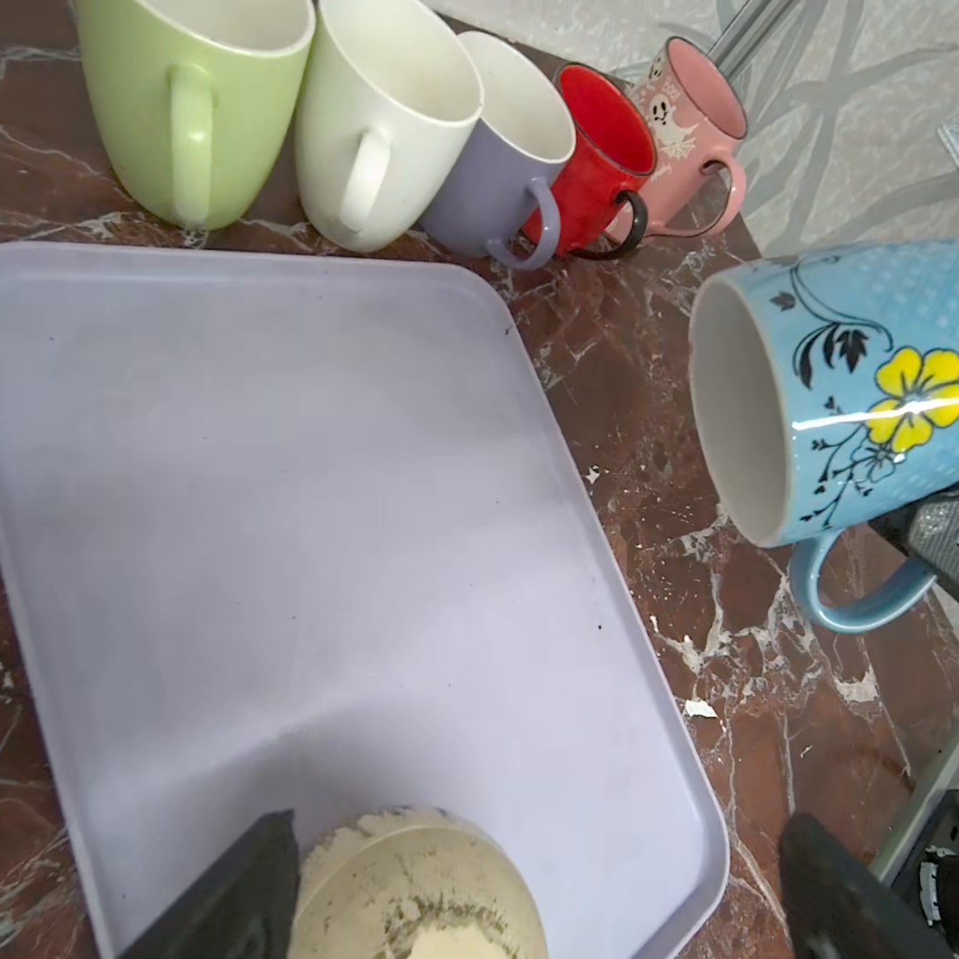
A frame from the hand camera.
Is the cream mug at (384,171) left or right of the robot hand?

left

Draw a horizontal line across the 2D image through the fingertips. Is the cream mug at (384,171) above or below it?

Above

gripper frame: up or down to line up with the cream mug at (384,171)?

up

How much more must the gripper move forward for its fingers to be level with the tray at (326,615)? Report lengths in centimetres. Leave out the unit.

15.8

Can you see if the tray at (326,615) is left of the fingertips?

Yes

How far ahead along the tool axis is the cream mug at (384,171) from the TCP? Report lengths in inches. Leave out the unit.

9.5

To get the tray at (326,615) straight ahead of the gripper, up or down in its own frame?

down

